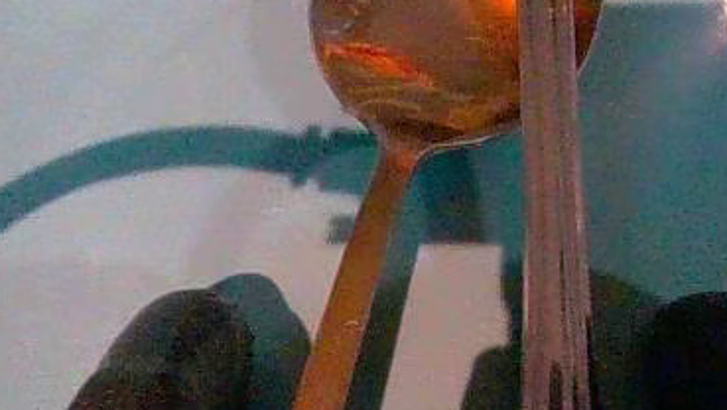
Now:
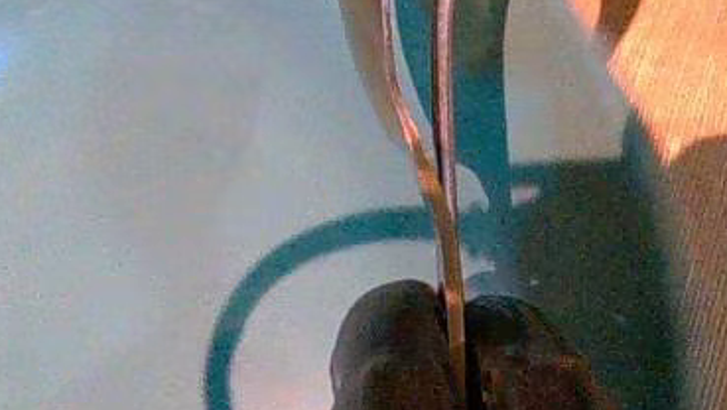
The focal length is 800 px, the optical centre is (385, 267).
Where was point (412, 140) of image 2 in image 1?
moved
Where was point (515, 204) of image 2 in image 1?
moved
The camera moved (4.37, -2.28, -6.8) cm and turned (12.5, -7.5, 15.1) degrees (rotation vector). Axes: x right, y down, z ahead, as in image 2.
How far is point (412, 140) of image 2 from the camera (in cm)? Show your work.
In image 1: it moved, so can't triangulate
Depth ≈ 9.5 cm
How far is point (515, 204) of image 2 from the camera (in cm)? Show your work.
In image 1: it moved, so can't triangulate
Depth ≈ 10.6 cm
